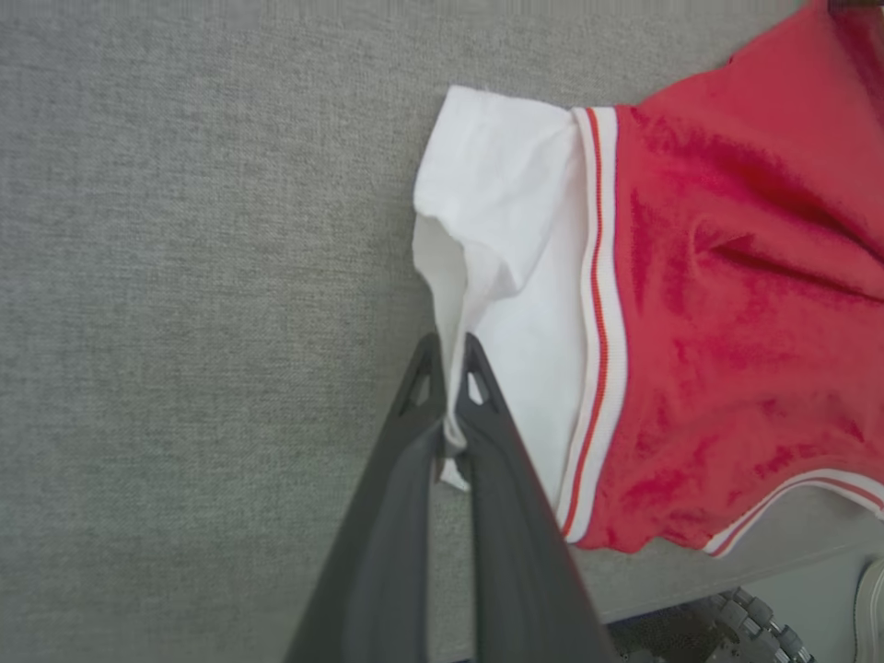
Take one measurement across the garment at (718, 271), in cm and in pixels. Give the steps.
Real size ≈ 19.0 cm
Endpoints: (674, 86), (773, 500)
Size in the image = √((773 − 674)² + (500 − 86)²) = 426 px
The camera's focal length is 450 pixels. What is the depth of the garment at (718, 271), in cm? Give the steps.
Distance from the camera = focal length × real size / size in the image = 450 × 19.0 / 426 = 20.1 cm
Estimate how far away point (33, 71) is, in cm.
12.0
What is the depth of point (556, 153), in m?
0.164
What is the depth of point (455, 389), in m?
0.085
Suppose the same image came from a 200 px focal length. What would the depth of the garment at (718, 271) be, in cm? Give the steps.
Distance from the camera = focal length × real size / size in the image = 200 × 19.0 / 426 = 8.9 cm
